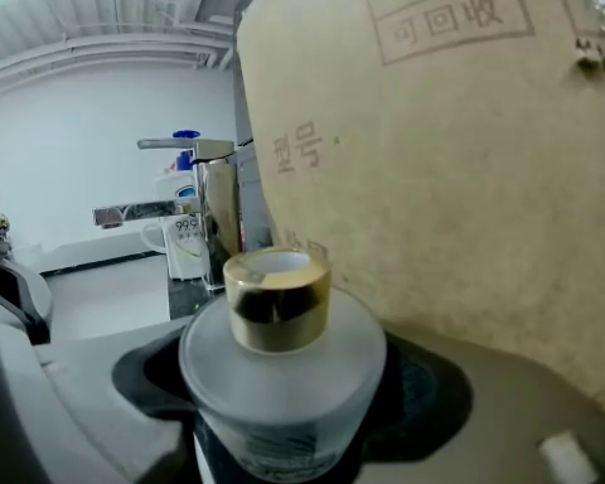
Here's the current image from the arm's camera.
the point at x=167, y=231 depth value - 209 mm
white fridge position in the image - Not found
the point at x=429, y=316 z distance from camera - 75 mm
camera-to-white container at x=182, y=241 distance - 219 mm
